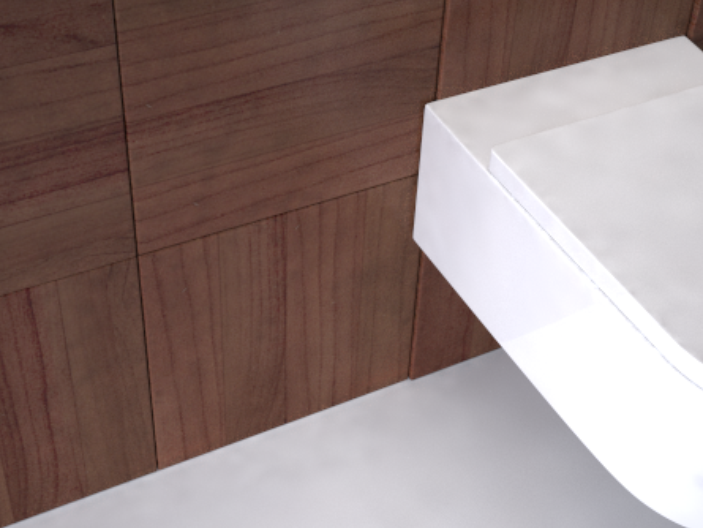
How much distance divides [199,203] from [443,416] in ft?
1.48

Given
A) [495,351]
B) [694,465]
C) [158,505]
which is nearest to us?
[694,465]

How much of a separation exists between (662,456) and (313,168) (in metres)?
0.45

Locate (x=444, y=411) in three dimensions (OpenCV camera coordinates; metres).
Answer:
(0.11, 0.17, 1.65)

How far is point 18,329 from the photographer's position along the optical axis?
1.34 meters

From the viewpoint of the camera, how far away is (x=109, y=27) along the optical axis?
119 cm

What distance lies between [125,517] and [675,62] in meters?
0.76

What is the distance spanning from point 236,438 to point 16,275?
39 centimetres

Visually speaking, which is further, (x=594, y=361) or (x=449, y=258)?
(x=449, y=258)

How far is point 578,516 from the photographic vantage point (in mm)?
1542

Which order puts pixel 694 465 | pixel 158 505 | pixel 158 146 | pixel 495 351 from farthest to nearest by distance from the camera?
1. pixel 495 351
2. pixel 158 505
3. pixel 158 146
4. pixel 694 465

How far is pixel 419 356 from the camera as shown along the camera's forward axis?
1.66 meters

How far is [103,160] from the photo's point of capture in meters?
1.27

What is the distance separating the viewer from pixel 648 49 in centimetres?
150

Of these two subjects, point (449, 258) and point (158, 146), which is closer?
point (158, 146)

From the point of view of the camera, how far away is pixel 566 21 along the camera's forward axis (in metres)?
1.42

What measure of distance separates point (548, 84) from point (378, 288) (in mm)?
296

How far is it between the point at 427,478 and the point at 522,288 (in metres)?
0.34

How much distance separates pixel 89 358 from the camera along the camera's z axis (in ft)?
4.63

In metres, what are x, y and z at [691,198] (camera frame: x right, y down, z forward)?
(0.31, -0.06, 1.27)

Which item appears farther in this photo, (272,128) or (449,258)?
(449,258)

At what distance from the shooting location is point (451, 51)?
137 centimetres

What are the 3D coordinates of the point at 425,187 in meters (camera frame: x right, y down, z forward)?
(0.08, -0.08, 1.45)
